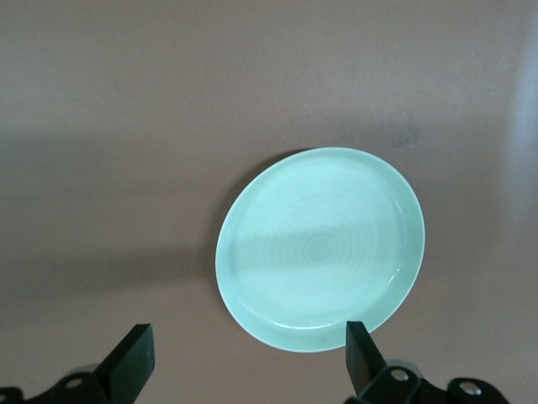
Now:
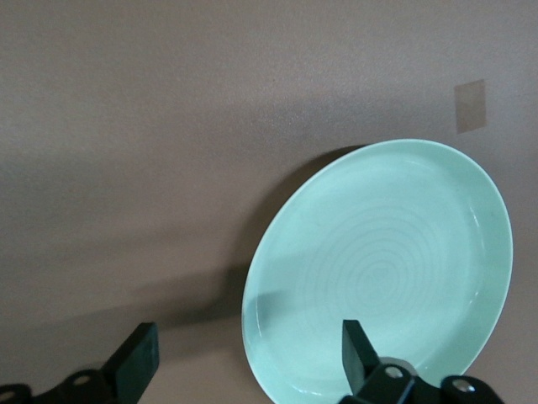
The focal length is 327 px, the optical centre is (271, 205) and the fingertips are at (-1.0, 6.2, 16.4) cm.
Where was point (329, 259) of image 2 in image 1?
[285, 226]
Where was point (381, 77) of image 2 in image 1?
[336, 102]
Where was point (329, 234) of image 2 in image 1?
[286, 208]
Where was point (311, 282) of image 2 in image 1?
[270, 241]
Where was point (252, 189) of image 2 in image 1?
[234, 168]
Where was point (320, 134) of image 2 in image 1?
[287, 137]
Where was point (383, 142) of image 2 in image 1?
[329, 148]
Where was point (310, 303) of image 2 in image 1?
[268, 257]
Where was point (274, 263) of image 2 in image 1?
[243, 223]
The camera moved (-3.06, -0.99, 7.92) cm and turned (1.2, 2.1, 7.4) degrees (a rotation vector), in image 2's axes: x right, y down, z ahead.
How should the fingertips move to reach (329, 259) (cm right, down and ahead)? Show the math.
In image 1: (285, 226)
Lens distortion: small
With the camera's turn undone = (285, 226) rotated by (-1.2, -2.1, -7.4) degrees = (276, 232)
Disparity in x = 276 - 329 = -53 px
Pixels from centre = 276 - 271 = 5 px
Depth = (focal length * move right - pixels from centre * move ahead) / disparity = (327 * (-3.06) - 5 * 7.92) / (-53) = (-1000.62 - 39.6) / (-53) = -1040.22 / (-53) = 19.6 cm
Right of the camera = (x - centre x) * depth / focal length = (329 - 271) * 19.6 / 327 = 3.5 cm
Down from the camera = (y - centre y) * depth / focal length = (259 - 205) * 19.6 / 327 = 3.2 cm
From the fingertips = (right, down, depth) - fingertips = (3.5, 3.2, 19.6) - (-1.0, 6.2, 16.4) = (4.5, -3.0, 3.2) cm
If I closed now, would that point be between the fingertips? no
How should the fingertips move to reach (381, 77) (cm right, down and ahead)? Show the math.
In image 1: (336, 102)
Lens distortion: small
With the camera's turn undone = (336, 102) rotated by (-1.2, -2.1, -7.4) degrees = (310, 103)
Disparity in x = 310 - 381 = -71 px
Pixels from centre = 310 - 271 = 39 px
Depth = (focal length * move right - pixels from centre * move ahead) / disparity = (327 * (-3.06) - 39 * 7.92) / (-71) = (-1000.62 - 308.88) / (-71) = -1309.5 / (-71) = 18.4 cm
Right of the camera = (x - centre x) * depth / focal length = (381 - 271) * 18.4 / 327 = 6.2 cm
Down from the camera = (y - centre y) * depth / focal length = (77 - 205) * 18.4 / 327 = -7.2 cm
From the fingertips = (right, down, depth) - fingertips = (6.2, -7.2, 18.4) - (-1.0, 6.2, 16.4) = (7.2, -13.4, 2.0) cm
If I closed now, would that point be between the fingertips? no
